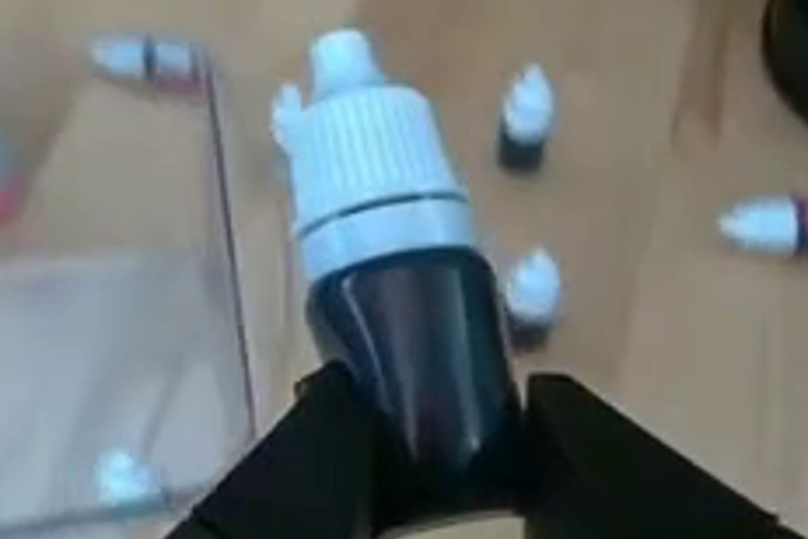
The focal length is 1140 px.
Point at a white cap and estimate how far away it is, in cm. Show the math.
Pixel: (383, 204)
Edges: (292, 164), (435, 130)
Apparent size = √((435 - 292)² + (164 - 130)²) = 147 px
Physical size ≈ 1.5 cm
Depth = focal length × physical size / apparent size = 1140 × 1.5 / 147 = 11.6 cm
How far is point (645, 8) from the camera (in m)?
0.49
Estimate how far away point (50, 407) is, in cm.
39.6
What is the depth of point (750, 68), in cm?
47.1
